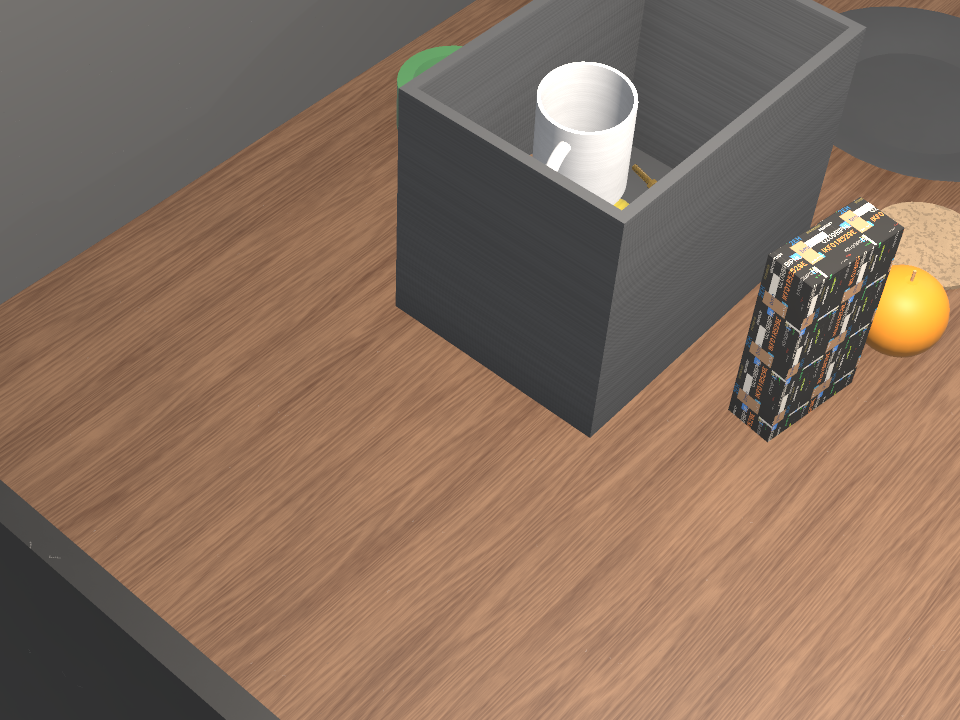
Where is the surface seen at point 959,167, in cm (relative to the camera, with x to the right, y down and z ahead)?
(42.6, -17.1, 139.9)

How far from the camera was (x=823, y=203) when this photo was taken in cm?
137.7

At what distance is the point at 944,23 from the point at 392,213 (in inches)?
23.64

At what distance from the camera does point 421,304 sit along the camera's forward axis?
4.068ft

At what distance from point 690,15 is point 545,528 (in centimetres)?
44.7

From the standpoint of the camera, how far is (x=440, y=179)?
113.1cm

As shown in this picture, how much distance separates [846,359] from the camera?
119.5 centimetres

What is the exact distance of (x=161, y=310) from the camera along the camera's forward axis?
4.104 ft

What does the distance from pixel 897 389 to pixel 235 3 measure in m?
0.75

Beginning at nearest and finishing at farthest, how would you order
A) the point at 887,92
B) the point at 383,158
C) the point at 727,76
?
1. the point at 727,76
2. the point at 383,158
3. the point at 887,92

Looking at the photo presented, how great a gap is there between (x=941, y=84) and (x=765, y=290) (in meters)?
0.50

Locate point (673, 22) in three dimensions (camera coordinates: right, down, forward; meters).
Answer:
(0.160, -0.278, 1.297)

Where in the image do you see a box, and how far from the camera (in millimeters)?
[813, 317], 1100 millimeters

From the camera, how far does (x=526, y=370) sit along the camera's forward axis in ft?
3.91

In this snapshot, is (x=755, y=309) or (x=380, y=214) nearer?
(x=755, y=309)

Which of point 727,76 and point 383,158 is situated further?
point 383,158

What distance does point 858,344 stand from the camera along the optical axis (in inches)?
46.97

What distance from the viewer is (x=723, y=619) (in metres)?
1.08
